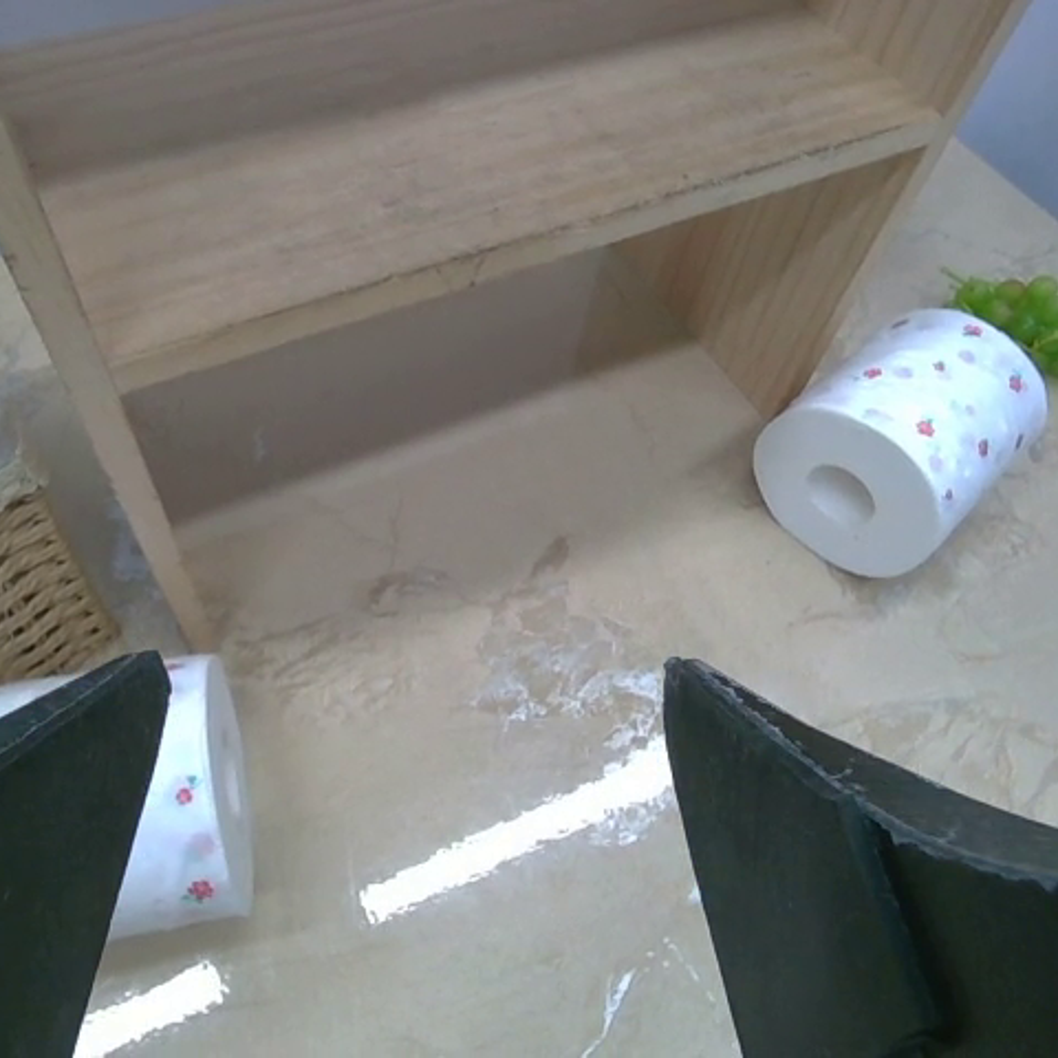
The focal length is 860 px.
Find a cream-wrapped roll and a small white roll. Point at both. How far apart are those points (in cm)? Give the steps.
Cream-wrapped roll: at (188, 876), depth ≈ 31.5 cm
Small white roll: at (878, 461), depth ≈ 43.5 cm
Gap in the image plane ≈ 35.3 cm
Depth gap = 43.5 - 31.5 = 12.0 cm
Straight-line distance = √(gap in the image plane² + depth gap²) = √(35.3² + 12.0²) = 37.3 cm
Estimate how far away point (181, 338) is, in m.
0.281
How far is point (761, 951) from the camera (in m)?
0.103
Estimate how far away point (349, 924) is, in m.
0.386
